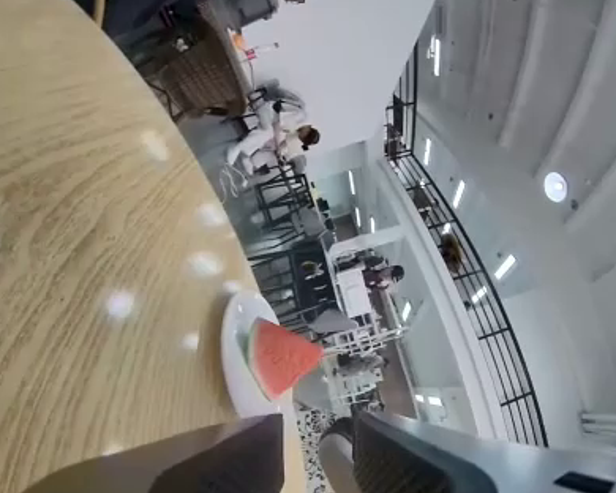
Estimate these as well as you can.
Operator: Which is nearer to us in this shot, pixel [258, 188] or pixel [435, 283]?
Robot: Pixel [258, 188]
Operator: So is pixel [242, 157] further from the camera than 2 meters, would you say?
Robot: Yes
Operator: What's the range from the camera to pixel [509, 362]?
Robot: 3.06 meters
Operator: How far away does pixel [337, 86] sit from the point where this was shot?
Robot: 2.93 meters
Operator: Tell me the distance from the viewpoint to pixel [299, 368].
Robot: 0.20 meters
